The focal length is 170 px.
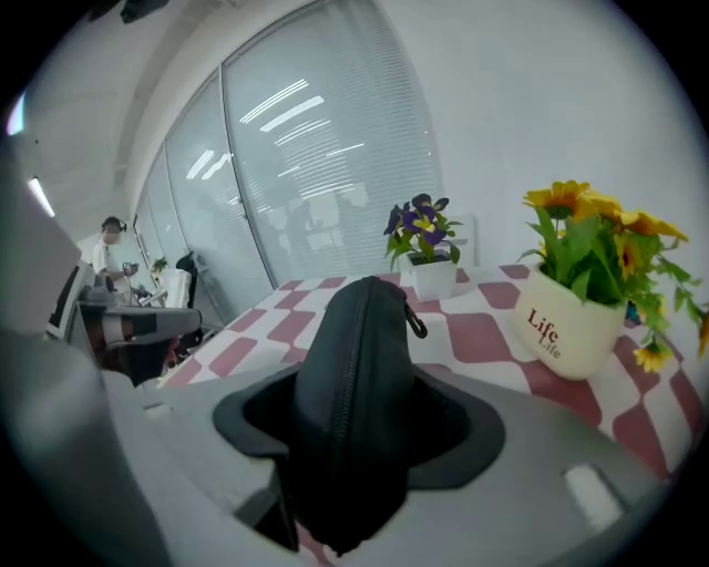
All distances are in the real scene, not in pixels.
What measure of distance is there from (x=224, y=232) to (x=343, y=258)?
3.136 ft

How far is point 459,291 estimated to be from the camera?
254 millimetres

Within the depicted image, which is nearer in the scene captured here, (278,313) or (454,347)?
(454,347)

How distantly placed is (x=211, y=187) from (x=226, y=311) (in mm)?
1207

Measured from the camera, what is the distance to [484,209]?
22.09 inches

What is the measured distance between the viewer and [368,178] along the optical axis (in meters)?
0.667

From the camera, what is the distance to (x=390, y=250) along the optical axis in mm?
248

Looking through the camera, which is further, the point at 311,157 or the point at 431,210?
the point at 311,157

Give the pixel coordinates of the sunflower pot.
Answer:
[572, 321]

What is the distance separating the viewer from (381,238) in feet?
2.526

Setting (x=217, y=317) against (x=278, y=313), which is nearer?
(x=278, y=313)

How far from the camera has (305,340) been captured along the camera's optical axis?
9.02 inches

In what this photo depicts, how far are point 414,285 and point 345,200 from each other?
0.644 m

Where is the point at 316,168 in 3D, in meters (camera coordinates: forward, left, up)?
(0.698, 0.192, 0.553)

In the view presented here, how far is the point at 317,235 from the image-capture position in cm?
85.6

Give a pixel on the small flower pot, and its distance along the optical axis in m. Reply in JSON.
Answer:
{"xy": [427, 271], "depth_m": 0.221}

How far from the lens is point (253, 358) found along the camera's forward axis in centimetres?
20.9

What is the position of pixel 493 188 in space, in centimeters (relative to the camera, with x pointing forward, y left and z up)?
(51.3, -55.5, 38.9)

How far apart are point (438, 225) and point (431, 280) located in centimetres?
7.8

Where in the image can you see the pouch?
(361, 378)
